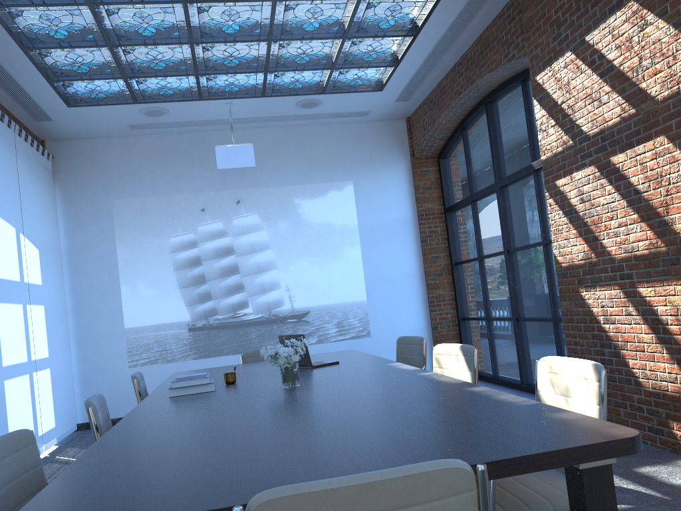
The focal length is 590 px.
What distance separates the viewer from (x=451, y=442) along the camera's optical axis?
73.6 inches

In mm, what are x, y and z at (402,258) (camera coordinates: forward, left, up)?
(8922, -941, 311)

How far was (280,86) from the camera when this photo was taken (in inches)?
284

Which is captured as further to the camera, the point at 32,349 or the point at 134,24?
the point at 32,349

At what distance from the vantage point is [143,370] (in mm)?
8181

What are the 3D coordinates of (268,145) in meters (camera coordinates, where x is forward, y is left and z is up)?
(8.68, 1.06, 1.97)

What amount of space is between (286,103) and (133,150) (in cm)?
235

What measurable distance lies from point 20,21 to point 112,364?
15.0 feet

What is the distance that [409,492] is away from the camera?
125 cm

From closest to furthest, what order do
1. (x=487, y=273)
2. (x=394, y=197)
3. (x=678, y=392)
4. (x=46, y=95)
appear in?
1. (x=678, y=392)
2. (x=46, y=95)
3. (x=487, y=273)
4. (x=394, y=197)

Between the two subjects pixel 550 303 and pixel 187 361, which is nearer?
pixel 550 303

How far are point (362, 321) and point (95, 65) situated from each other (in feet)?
15.8

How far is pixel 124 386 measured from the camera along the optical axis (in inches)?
320

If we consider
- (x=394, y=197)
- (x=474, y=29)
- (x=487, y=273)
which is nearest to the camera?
(x=474, y=29)

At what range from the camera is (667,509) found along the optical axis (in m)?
3.15

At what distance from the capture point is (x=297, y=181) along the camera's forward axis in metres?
8.72

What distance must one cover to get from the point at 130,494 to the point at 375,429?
2.90 feet

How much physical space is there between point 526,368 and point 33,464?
19.1 ft

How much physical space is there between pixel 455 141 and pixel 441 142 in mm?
235

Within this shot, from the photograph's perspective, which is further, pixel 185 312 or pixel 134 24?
pixel 185 312

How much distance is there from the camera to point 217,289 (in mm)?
8418

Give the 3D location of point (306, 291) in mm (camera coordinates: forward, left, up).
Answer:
(8640, 492, -186)

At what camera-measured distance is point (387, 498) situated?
124 centimetres
